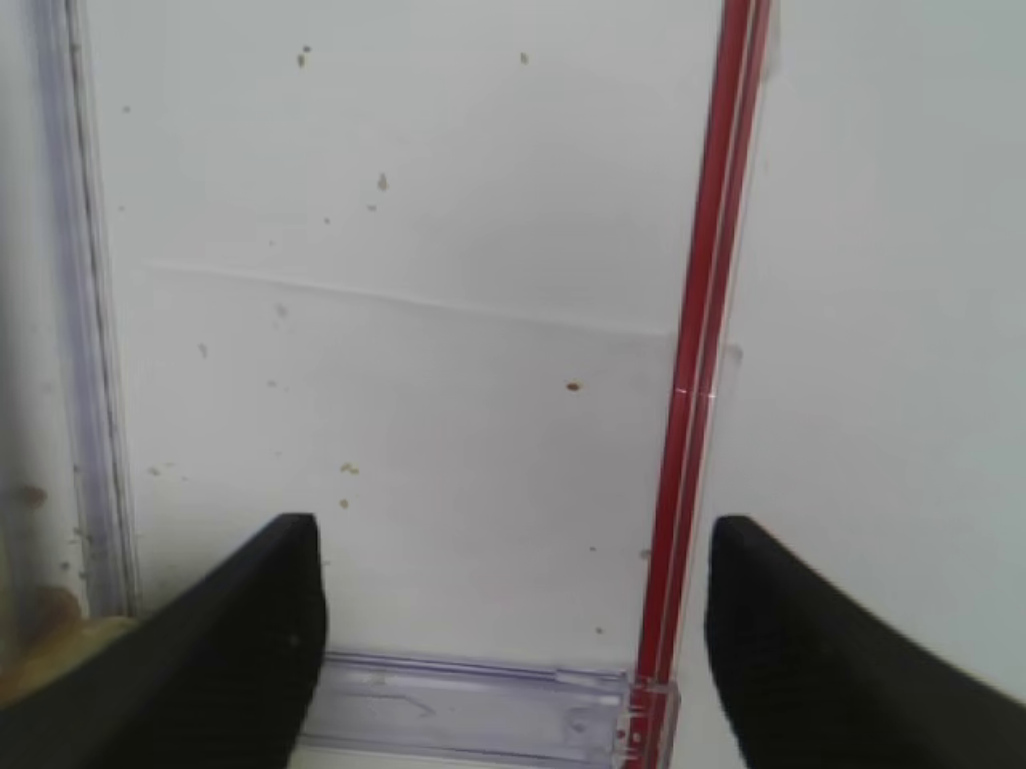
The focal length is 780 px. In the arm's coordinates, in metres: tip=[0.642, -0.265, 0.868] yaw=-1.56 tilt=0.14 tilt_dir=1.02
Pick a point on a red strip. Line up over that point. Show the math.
Red strip: at (685, 436)
Spot straight below the gripper: (556, 377)
Error right in the image ≈ 0.036 m
Error up in the image ≈ -0.015 m
Image right, in the arm's axes = (cos(yaw), sin(yaw)) = (cos(-1.56), sin(-1.56)) = (0.011, -1.000)
Image up, in the arm's axes = (-sin(yaw), cos(yaw)) = (1.000, 0.011)
Move = error right · image right + error up · image up = 0.036 · (0.011, -1.000) + (-0.015) · (1.000, 0.011) = (-0.015, -0.036) m
Goal = tip + move = (0.642, -0.265) + (-0.015, -0.036) = (0.627, -0.301) m
Length of the move = √((-0.015)² + (-0.036)²) = 0.039 m
Lined up before the move (within 0.02 m)? 0.039 ≥ 0.02, so no
